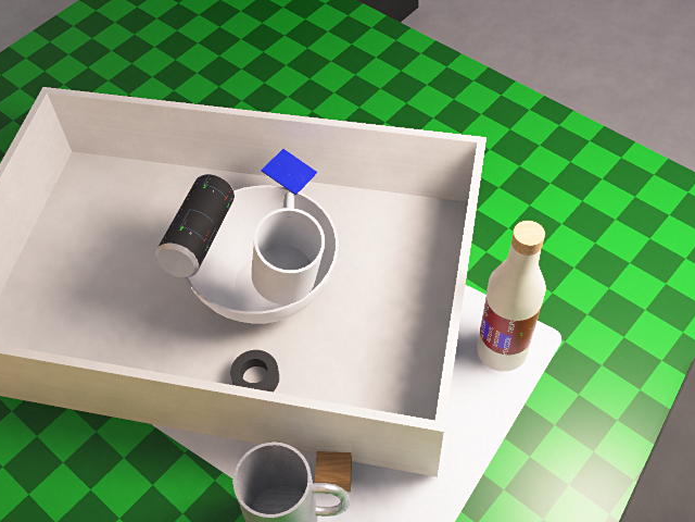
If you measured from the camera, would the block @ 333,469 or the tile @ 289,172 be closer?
The block
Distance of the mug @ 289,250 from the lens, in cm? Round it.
Approx. 102 centimeters
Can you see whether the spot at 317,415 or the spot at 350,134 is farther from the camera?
The spot at 350,134
